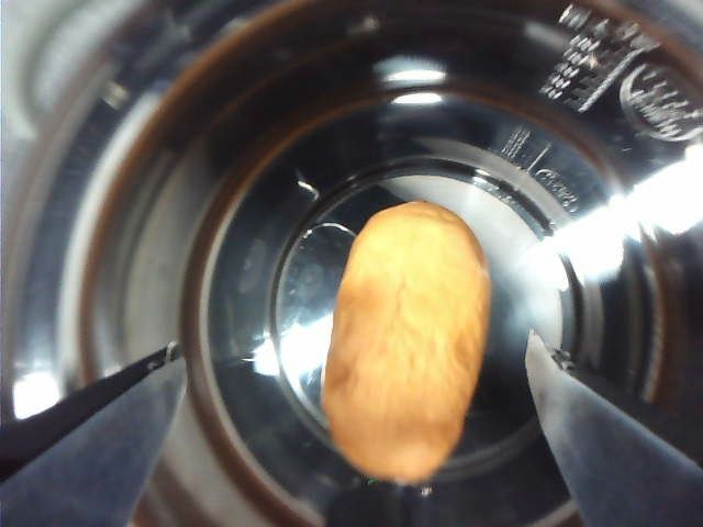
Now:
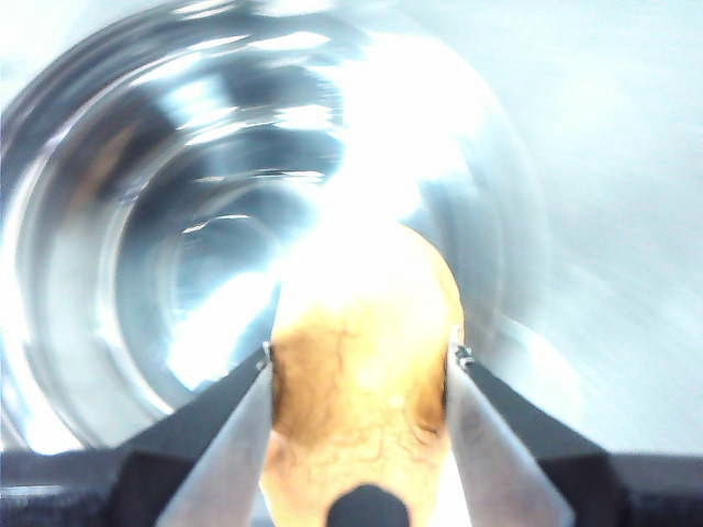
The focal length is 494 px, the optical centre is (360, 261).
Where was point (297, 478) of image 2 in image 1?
moved
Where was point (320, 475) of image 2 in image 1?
moved
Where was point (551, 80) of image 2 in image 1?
out of view
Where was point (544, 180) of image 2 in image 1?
out of view
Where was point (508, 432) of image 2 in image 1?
on the gripper
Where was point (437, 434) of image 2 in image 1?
moved
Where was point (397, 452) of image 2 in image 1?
moved
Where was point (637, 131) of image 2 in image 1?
out of view
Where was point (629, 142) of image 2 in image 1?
out of view
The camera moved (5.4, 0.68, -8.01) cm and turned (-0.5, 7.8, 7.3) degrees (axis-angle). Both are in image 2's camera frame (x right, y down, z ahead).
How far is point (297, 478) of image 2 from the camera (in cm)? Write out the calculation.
Same point in image 1: it moved, so can't triangulate
Depth by eye ≈ 11.4 cm
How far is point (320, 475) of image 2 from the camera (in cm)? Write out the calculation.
Same point in image 1: it moved, so can't triangulate
Depth by eye ≈ 11.2 cm
